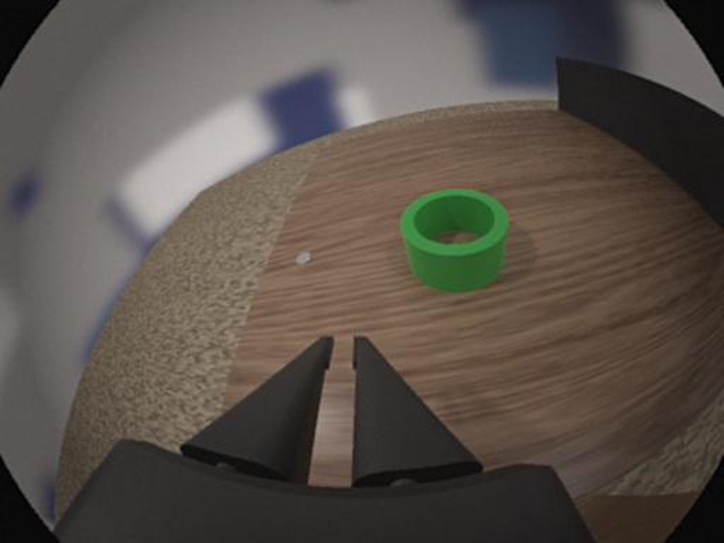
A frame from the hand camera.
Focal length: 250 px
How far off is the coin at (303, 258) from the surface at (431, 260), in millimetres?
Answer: 178 mm
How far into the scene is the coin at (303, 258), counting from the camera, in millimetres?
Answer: 318 mm
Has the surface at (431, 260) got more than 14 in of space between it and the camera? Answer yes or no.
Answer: No
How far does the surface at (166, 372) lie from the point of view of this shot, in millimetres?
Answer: 1341 mm
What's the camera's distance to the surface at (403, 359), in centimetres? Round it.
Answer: 19 cm
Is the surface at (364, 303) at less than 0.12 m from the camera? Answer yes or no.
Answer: No
